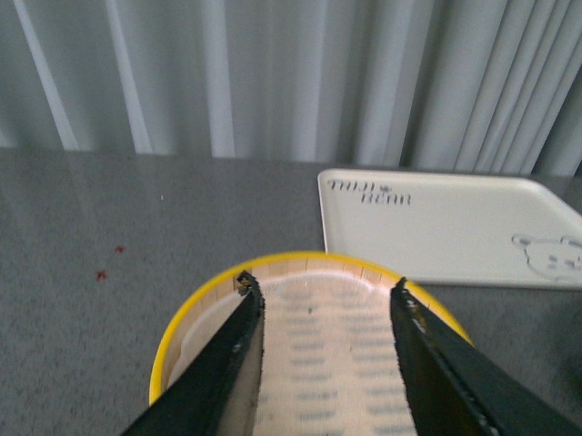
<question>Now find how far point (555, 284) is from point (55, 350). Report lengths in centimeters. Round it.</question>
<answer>51 centimeters</answer>
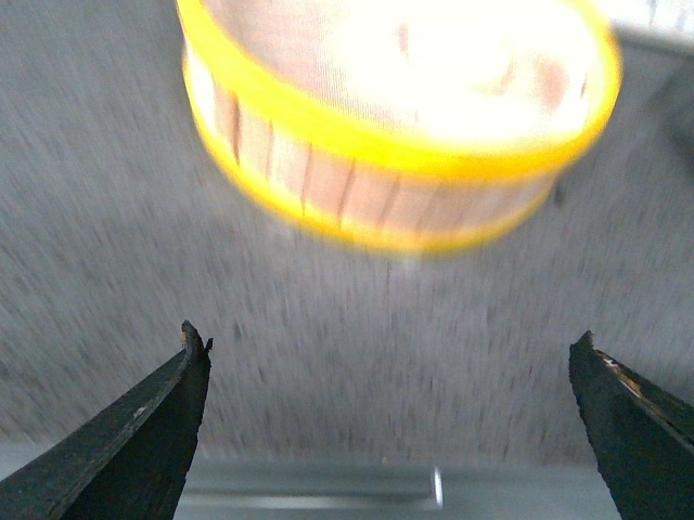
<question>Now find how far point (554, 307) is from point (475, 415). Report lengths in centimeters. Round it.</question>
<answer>7 centimeters</answer>
